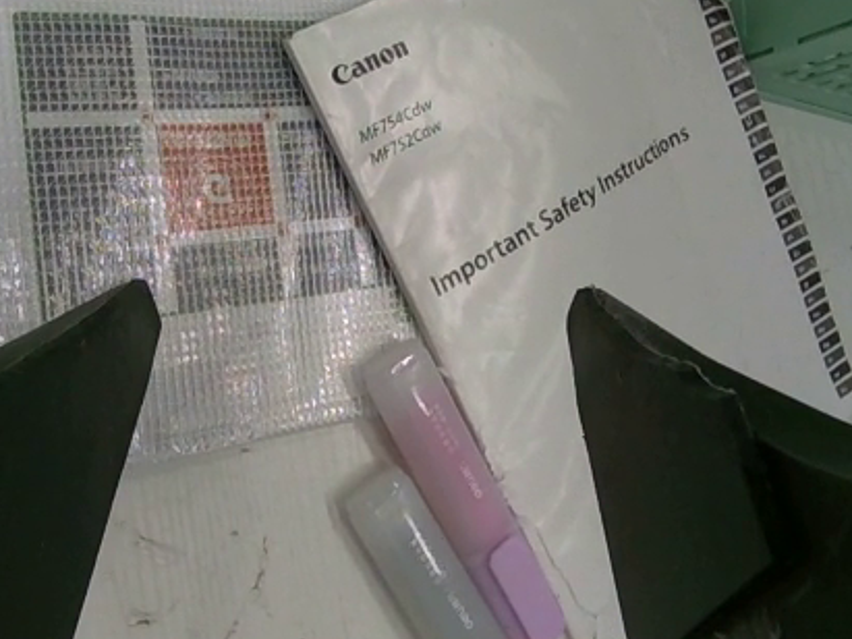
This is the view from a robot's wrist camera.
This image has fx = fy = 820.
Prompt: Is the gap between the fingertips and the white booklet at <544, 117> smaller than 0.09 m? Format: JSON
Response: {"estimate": false}

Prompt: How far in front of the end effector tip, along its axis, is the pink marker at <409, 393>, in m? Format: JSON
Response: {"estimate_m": 0.043}

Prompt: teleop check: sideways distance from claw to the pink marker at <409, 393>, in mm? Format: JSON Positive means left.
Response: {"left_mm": -11}

